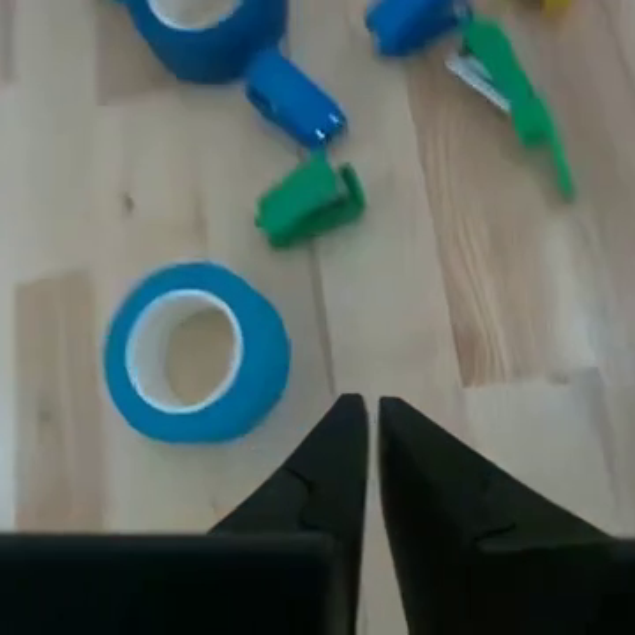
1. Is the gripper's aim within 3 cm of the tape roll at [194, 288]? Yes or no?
no
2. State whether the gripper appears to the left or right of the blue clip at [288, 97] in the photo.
right
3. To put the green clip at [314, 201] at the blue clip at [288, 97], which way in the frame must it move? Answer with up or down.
up
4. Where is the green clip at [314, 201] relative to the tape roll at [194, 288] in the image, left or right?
right
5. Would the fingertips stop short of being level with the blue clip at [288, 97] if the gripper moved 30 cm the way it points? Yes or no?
no
